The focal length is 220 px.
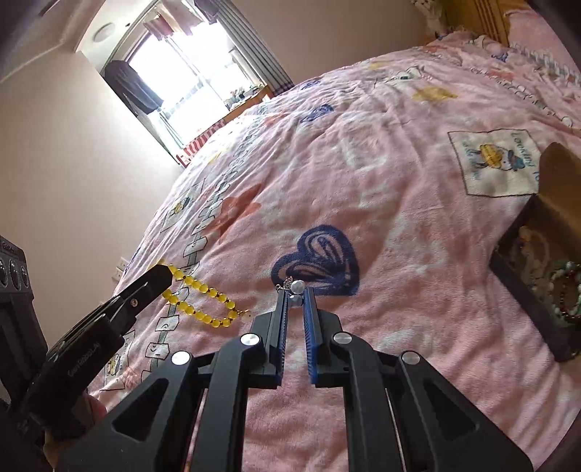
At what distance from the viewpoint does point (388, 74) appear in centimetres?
61.8

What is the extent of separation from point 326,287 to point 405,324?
0.347 ft

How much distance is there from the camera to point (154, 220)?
2.562ft

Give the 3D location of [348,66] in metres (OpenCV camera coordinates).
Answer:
(0.305, -0.941, 0.918)

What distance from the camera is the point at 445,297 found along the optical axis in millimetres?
182

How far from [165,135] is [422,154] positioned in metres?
3.131

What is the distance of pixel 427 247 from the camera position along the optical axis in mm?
219

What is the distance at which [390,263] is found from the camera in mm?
240

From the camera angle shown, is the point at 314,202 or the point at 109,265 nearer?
the point at 314,202

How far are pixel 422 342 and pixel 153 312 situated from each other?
0.504 m

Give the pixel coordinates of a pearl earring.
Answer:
(296, 289)

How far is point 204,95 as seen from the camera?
2.206 m

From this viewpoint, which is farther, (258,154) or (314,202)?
(258,154)

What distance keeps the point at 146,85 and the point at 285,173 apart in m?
2.633

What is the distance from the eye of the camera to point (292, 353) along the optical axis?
0.751ft

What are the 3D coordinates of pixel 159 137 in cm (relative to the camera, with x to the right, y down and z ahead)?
(-173.9, -133.1, 230.8)

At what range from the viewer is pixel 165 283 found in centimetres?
13.9

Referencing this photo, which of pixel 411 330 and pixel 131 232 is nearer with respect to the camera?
pixel 411 330
